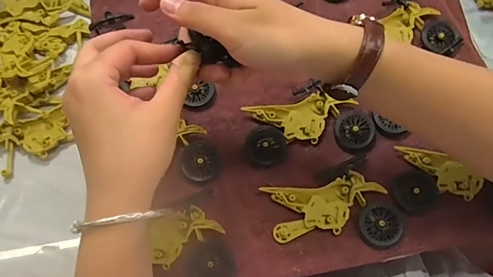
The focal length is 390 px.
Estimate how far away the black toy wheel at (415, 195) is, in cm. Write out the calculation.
Endpoints: (392, 192), (439, 192)
True size ≈ 4.2 cm
Apparent size = 439 - 392 = 47 px
Depth = focal length * true size / apparent size = 390 * 4.2 / 47 = 34.9 cm
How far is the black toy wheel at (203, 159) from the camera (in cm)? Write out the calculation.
Endpoints: (179, 161), (221, 161)
True size ≈ 3.8 cm
Apparent size = 221 - 179 = 42 px
Depth = focal length * true size / apparent size = 390 * 3.8 / 42 = 35.3 cm
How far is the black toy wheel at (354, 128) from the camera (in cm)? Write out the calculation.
Endpoints: (333, 130), (375, 130)
True size ≈ 3.9 cm
Apparent size = 375 - 333 = 42 px
Depth = focal length * true size / apparent size = 390 * 3.9 / 42 = 36.2 cm
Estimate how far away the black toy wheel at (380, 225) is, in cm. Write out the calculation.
Endpoints: (380, 203), (380, 248)
True size ≈ 3.9 cm
Apparent size = 248 - 203 = 45 px
Depth = focal length * true size / apparent size = 390 * 3.9 / 45 = 33.8 cm
